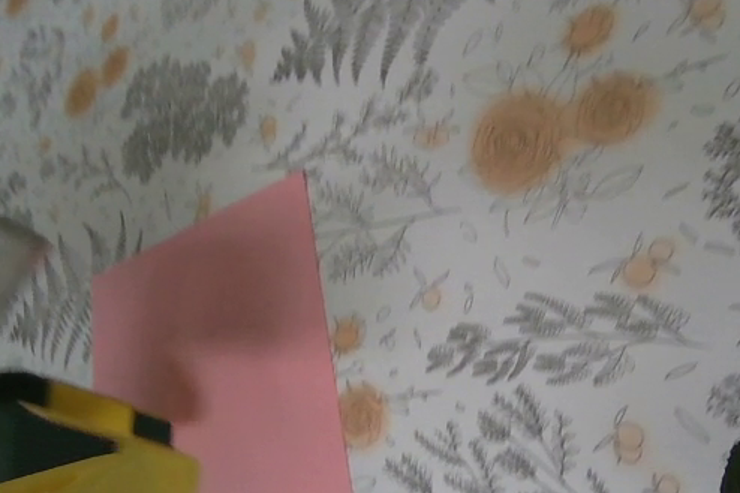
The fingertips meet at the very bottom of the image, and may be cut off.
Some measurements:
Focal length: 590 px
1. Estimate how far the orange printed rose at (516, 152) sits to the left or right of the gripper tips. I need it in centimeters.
right: 3.5
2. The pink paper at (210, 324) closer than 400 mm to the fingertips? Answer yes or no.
yes
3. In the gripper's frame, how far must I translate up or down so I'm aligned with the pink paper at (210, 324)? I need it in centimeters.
down: 10.3
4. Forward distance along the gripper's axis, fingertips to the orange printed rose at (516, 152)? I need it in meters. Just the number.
0.180
